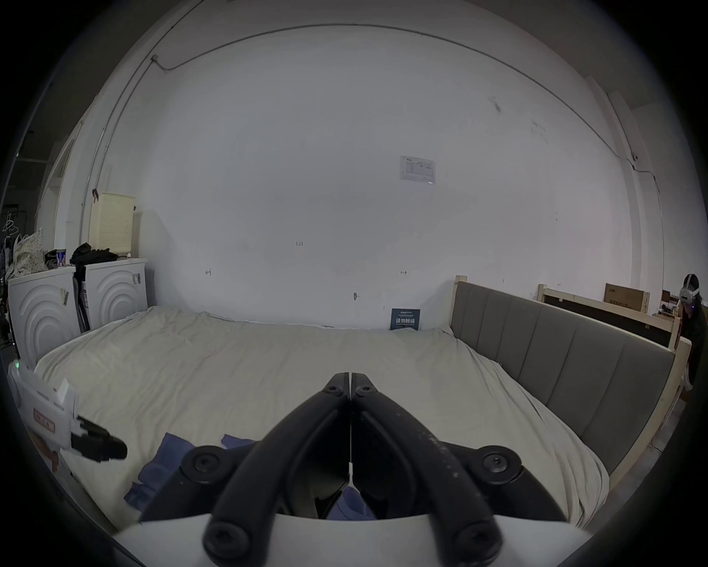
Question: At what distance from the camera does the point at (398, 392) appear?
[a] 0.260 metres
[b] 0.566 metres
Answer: [b]

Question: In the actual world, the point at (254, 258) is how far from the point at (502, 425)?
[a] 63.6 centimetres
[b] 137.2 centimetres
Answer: [b]

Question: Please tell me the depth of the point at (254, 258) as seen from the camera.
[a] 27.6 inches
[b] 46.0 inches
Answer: [b]

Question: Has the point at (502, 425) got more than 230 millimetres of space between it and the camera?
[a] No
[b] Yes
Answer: [b]

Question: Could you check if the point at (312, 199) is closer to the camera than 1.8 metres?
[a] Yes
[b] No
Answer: [a]

